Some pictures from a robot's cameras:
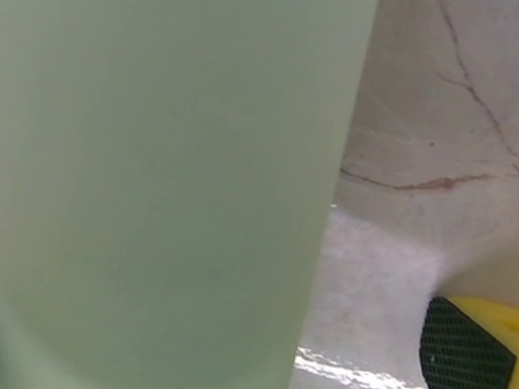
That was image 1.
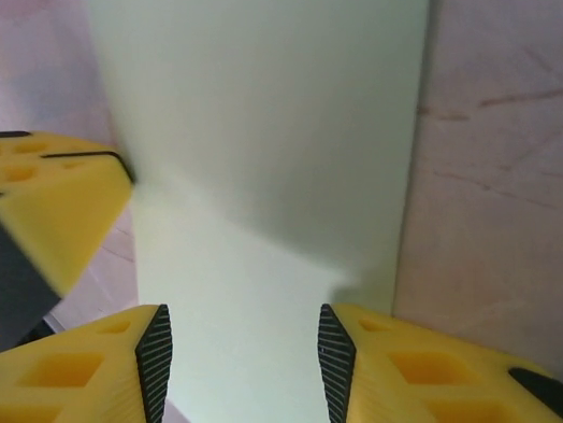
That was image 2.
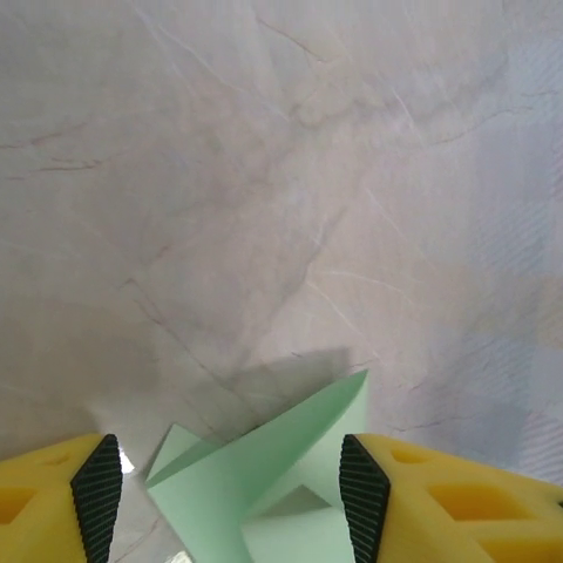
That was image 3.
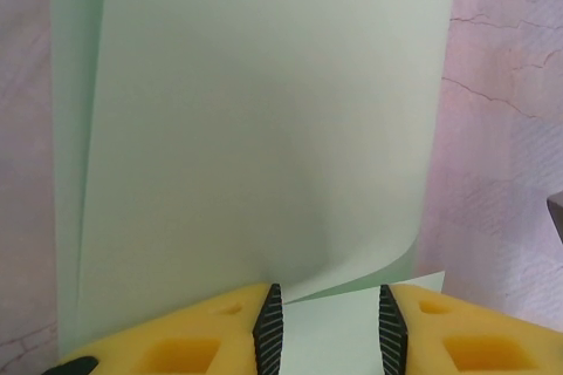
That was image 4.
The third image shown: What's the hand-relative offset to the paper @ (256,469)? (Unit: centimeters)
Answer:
right: 0.7 cm, then down: 2.3 cm, then forward: 1.7 cm
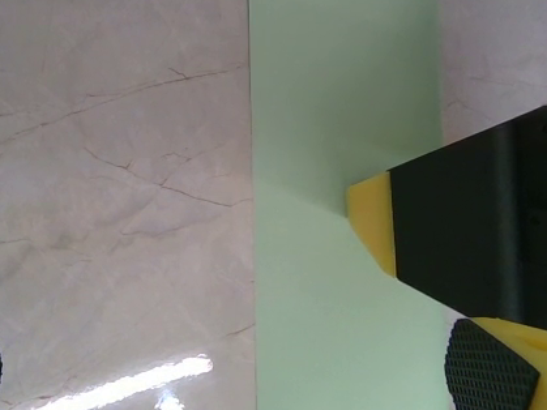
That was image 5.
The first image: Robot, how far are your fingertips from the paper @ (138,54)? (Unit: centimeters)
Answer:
roughly 4.7 cm
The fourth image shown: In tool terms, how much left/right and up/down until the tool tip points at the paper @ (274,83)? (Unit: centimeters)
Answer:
left: 1.0 cm, then up: 4.2 cm
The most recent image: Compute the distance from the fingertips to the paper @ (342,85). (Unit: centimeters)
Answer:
roughly 16.0 cm
